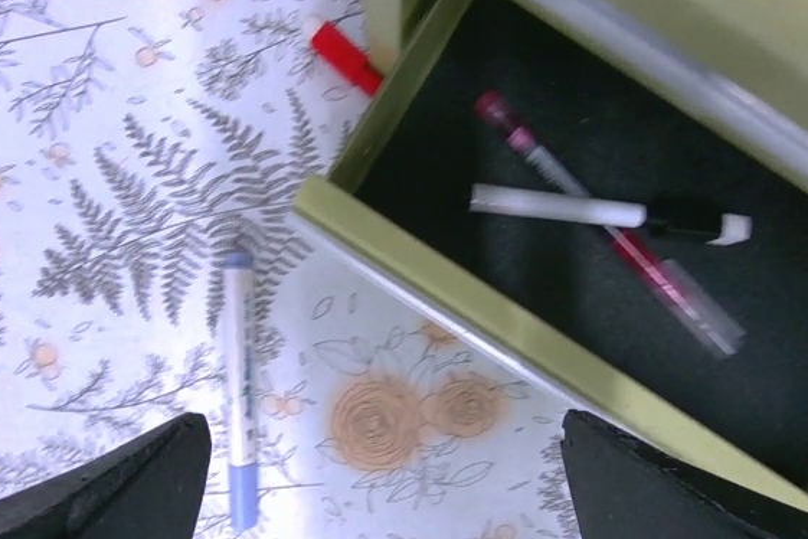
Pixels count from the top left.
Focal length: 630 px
Q: Suppose a haze effect is added that grows stronger toward the top of the picture; which of the pink pen @ x=706, y=320 or the red-capped pen @ x=333, y=46 looks hazier?
A: the red-capped pen
Q: If the photo is cropped starting at the upper edge, would the pink pen @ x=706, y=320 be removed before the red-capped pen @ x=333, y=46?
A: no
Q: Which side of the frame, left or right, holds the pink pen @ x=706, y=320?
A: right
Q: If the red-capped pen @ x=333, y=46 and the pink pen @ x=706, y=320 exchange spots in this image, where does the pink pen @ x=706, y=320 sit relative to the red-capped pen @ x=333, y=46, left or right?
A: left
